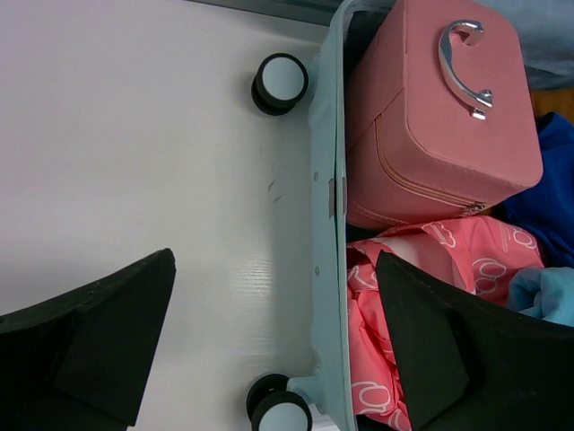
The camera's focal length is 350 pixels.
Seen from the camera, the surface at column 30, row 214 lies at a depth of 12.9 inches.
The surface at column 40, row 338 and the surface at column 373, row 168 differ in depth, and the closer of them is the surface at column 40, row 338.
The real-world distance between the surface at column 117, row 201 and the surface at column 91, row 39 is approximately 7.0 inches.
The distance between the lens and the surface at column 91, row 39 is 14.5 inches.
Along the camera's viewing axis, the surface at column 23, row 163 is 13.1 inches out.
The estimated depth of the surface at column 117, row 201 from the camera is 13.8 inches.
